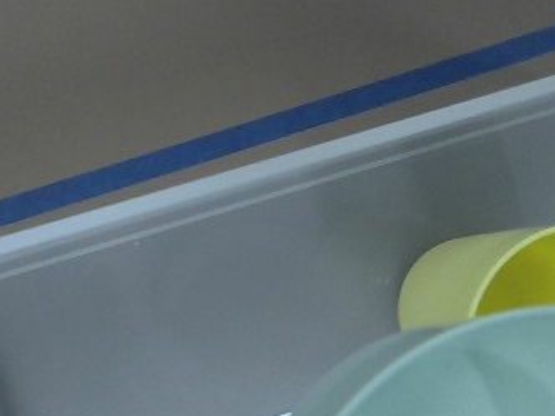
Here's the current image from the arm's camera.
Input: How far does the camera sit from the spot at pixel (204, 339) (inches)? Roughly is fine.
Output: approximately 12 in
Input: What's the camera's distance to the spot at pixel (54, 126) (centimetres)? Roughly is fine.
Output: approximately 29 cm
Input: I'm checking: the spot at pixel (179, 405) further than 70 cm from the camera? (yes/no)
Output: no
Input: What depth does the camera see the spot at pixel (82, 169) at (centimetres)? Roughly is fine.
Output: approximately 29 cm
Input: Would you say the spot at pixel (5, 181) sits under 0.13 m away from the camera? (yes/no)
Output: no
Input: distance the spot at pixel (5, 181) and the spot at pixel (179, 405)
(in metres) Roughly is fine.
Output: approximately 0.11 m
